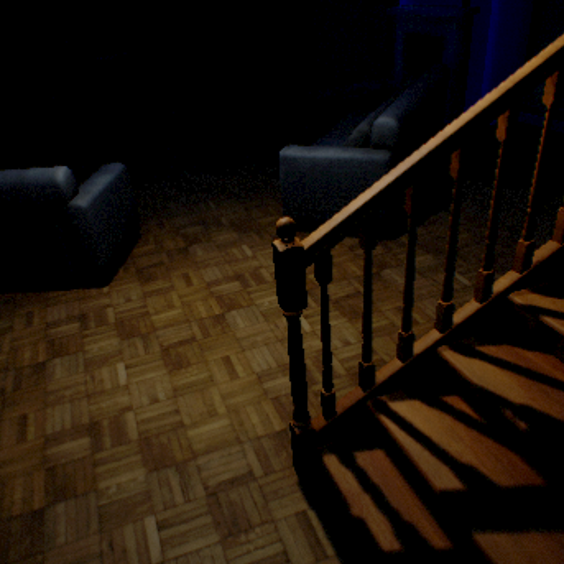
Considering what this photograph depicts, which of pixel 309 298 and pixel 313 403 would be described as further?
pixel 309 298

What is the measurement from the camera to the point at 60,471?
103 inches

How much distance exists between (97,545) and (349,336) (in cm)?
192

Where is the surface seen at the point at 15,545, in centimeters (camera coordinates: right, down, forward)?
(-121, 119, 226)

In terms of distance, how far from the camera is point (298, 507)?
7.71 ft

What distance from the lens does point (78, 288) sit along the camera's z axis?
430 centimetres

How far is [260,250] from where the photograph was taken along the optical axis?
4.63m

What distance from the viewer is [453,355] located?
92.3 inches

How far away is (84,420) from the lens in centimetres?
293

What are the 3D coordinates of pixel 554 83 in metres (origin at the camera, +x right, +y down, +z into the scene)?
(0.98, -0.71, 2.00)

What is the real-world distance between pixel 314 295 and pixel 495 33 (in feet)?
15.8

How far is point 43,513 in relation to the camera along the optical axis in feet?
7.85

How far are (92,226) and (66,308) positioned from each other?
26.8 inches

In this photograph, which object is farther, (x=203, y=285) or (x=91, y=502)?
(x=203, y=285)

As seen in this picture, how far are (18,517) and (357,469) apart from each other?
1.61 metres

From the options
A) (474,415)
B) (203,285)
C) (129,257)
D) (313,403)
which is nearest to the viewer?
(474,415)

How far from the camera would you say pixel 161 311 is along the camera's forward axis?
3885 millimetres

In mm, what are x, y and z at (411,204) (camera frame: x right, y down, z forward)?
(476, -282, 2005)

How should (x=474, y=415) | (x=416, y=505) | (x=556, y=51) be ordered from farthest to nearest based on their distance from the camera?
1. (x=474, y=415)
2. (x=416, y=505)
3. (x=556, y=51)

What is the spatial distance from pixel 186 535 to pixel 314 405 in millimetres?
990

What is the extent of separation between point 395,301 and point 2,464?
2659mm

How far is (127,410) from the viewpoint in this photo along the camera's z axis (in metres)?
2.98

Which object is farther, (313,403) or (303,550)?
(313,403)
